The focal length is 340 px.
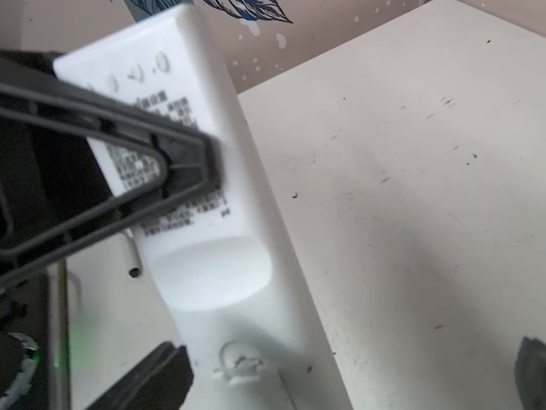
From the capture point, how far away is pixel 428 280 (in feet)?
0.979

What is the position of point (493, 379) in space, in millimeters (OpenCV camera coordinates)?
(167, 124, 243)

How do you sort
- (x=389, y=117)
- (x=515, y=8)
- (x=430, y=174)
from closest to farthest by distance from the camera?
1. (x=430, y=174)
2. (x=389, y=117)
3. (x=515, y=8)

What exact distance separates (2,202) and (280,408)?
0.343 ft

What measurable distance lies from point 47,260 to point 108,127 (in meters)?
0.041

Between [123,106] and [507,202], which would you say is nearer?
[123,106]

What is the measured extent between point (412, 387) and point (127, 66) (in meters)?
0.273

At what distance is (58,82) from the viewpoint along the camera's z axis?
4.35 inches

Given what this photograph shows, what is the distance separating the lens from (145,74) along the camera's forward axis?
105mm

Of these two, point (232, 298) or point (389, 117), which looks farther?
point (389, 117)

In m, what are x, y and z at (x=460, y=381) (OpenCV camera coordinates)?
(0.143, 0.126, 0.251)

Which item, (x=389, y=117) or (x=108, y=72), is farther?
(x=389, y=117)

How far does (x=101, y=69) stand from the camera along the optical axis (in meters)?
0.109

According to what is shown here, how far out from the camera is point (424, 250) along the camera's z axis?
314mm

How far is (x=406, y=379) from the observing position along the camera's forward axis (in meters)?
0.265

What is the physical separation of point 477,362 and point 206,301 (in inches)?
9.29

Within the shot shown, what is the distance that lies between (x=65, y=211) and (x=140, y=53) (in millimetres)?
59

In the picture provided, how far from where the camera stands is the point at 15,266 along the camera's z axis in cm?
12.1

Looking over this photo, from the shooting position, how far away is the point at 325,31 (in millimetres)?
616

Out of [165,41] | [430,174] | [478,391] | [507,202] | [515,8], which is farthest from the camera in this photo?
[515,8]

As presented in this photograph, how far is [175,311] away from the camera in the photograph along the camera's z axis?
0.132 metres

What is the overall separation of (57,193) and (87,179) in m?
0.010

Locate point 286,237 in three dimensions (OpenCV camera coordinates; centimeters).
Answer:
(0.6, 1.0, 12.3)
